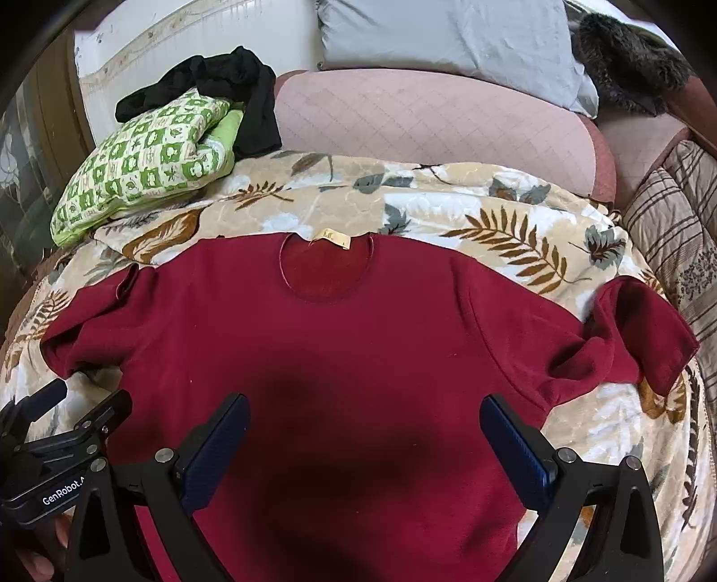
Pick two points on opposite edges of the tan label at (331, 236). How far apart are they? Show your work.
Actual size ≈ 3.5 cm
Edge pixels: (320, 233), (350, 243)
Apparent size = √((350 - 320)² + (243 - 233)²) = 32 px
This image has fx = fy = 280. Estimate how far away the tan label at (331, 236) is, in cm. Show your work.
Depth = focal length · actual size / apparent size = 280 · 3.5 / 32 = 30.6 cm
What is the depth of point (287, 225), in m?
0.335
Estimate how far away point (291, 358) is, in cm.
21.8
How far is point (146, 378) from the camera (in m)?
0.195
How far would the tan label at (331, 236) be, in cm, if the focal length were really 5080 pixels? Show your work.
Depth = focal length · actual size / apparent size = 5080 · 3.5 / 32 = 555.6 cm
